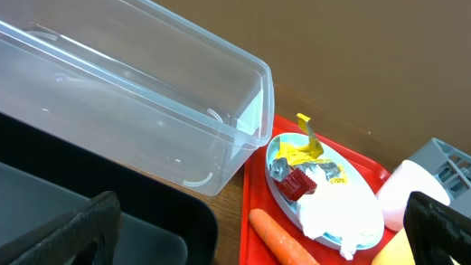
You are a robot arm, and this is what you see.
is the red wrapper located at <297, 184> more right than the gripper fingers Yes.
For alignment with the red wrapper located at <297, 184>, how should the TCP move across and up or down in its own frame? Right by 36mm / down by 152mm.
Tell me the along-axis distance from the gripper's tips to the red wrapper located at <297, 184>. 181mm.
